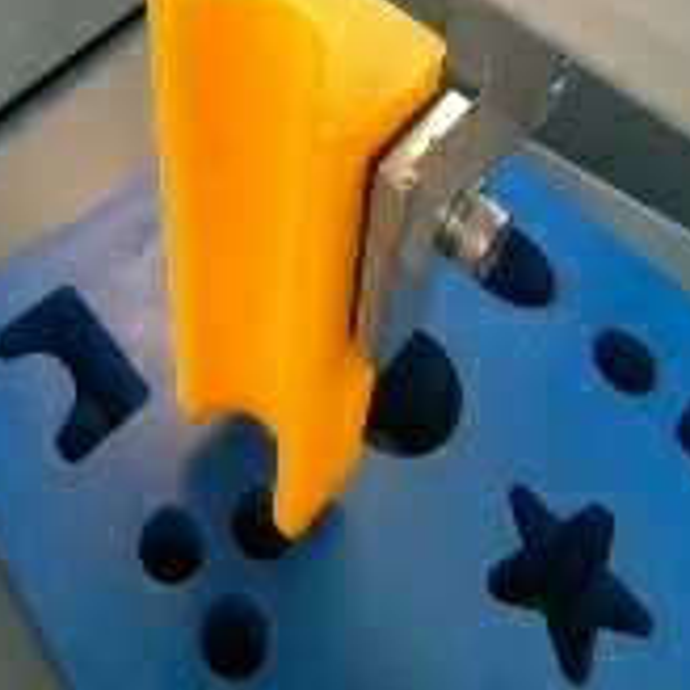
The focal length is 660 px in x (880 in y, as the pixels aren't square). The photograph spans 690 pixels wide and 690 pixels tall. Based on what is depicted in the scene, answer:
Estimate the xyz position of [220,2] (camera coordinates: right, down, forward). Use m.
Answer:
(-0.023, -0.047, 0.119)

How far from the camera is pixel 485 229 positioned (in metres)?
0.108

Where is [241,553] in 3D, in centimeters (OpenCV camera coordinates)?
(-2.9, 4.4, 18.3)

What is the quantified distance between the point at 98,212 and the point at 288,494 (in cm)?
13.1

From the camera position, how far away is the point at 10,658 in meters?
0.205

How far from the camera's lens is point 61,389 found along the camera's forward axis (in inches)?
7.87

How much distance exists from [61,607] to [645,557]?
0.549ft

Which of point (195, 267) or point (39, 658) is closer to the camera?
point (195, 267)

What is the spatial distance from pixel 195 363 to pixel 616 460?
136 mm

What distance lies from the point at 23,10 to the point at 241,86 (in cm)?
28.2

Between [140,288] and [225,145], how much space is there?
0.103 meters

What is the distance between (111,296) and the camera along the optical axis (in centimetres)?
22.2

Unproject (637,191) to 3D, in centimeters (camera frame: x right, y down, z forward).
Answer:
(15.3, -6.1, 36.7)

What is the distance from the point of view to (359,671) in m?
0.172

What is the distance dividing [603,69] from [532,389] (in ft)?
0.518

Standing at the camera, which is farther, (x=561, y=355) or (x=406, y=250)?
(x=561, y=355)

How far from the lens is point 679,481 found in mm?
218

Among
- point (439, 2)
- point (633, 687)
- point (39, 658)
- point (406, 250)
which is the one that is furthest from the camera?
point (439, 2)

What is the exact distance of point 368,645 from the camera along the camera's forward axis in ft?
0.577

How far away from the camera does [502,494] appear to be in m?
0.206

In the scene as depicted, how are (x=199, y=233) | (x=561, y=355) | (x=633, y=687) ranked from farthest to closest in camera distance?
(x=561, y=355)
(x=633, y=687)
(x=199, y=233)

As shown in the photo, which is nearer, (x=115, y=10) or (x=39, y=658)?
(x=39, y=658)

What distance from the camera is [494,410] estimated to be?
0.221 metres
